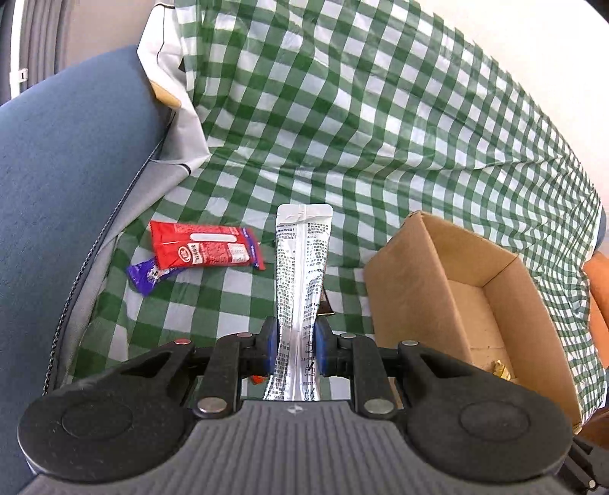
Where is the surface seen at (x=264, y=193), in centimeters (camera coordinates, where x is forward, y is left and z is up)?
(43.8, 5.1, 9.6)

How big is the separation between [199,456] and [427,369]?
68mm

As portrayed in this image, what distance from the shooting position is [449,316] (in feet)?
0.778

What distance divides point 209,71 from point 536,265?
106.5 centimetres

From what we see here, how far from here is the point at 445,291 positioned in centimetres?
25.1

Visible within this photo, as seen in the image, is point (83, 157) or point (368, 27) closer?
point (83, 157)

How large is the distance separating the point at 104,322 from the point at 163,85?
0.295 meters

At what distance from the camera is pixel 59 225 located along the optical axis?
0.162 m

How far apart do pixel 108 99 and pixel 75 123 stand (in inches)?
2.52

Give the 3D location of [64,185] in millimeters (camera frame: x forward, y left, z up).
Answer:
(162, 184, 55)

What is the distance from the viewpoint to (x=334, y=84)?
0.412m

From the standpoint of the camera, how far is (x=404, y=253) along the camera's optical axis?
334 mm

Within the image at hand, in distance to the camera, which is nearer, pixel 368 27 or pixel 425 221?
pixel 425 221

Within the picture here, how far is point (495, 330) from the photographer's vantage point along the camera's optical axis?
40.6cm

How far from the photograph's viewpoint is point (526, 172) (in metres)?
0.572

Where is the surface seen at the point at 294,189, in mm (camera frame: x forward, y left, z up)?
(478, 5, 112)

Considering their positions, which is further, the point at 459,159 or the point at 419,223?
the point at 459,159

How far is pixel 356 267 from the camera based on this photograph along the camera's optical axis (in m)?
0.423

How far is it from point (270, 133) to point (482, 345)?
521 millimetres

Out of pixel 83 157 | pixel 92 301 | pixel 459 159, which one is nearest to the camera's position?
pixel 83 157

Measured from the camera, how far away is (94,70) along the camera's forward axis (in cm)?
21.9

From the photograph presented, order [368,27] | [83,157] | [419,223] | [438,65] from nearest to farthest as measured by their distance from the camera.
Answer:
[83,157], [419,223], [368,27], [438,65]

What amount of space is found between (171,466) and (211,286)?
278 millimetres
